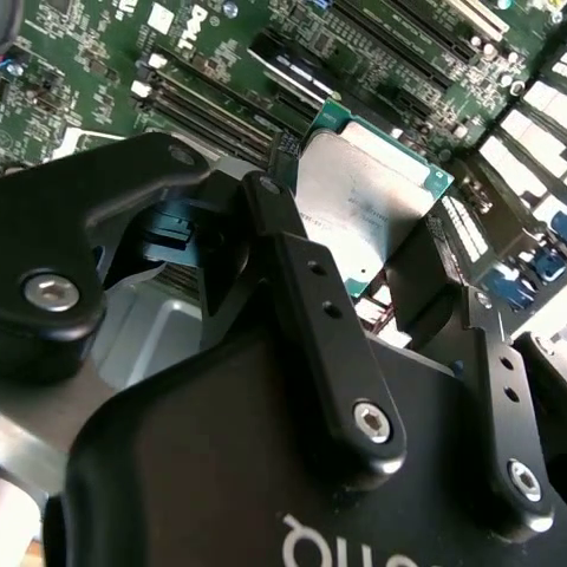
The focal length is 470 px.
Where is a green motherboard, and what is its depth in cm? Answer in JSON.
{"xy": [98, 71], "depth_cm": 29.1}
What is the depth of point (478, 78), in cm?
29.6
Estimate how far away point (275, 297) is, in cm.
8.6
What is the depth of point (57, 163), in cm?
8.4
